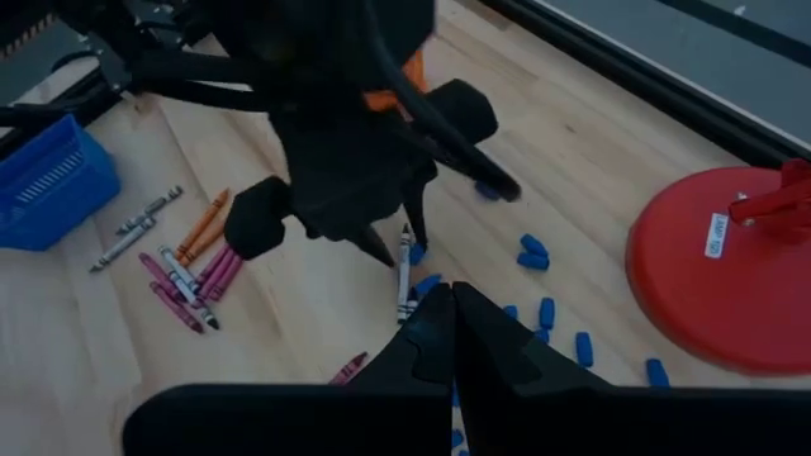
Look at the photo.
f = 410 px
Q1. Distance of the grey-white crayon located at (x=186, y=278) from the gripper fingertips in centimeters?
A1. ~39.1 cm.

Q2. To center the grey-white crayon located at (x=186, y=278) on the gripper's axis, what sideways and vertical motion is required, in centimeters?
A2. 23.7 cm to the left, 13.7 cm down.

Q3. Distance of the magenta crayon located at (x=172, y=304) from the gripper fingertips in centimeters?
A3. ~39.4 cm.

